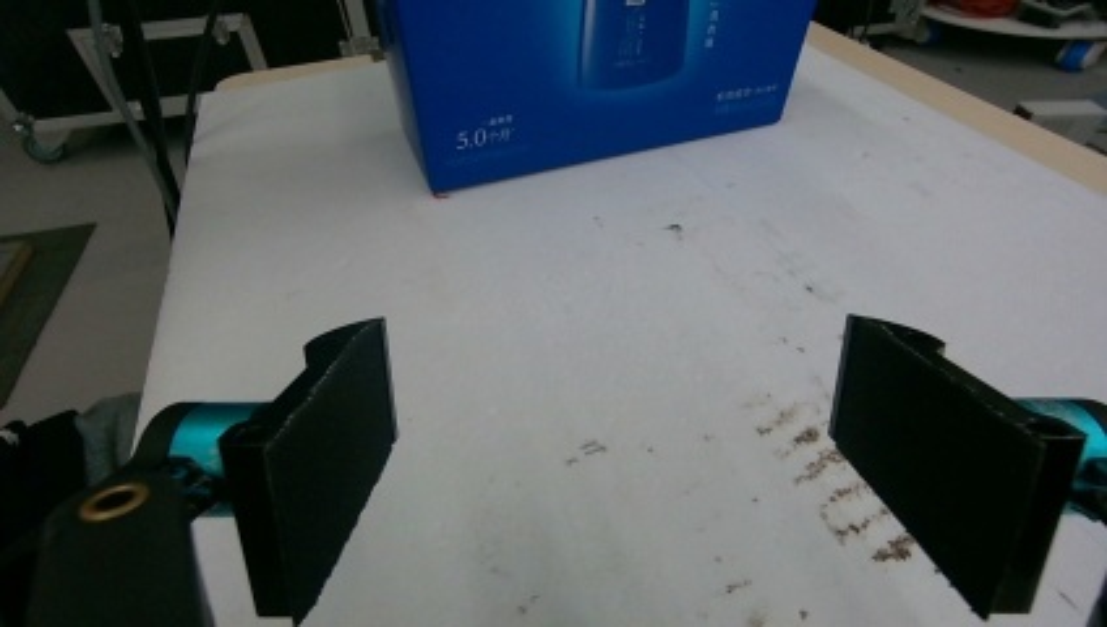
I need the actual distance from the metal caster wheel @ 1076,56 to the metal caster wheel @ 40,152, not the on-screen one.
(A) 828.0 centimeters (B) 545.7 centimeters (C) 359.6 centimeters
C

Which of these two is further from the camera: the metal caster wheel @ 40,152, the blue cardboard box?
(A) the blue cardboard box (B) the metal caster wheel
B

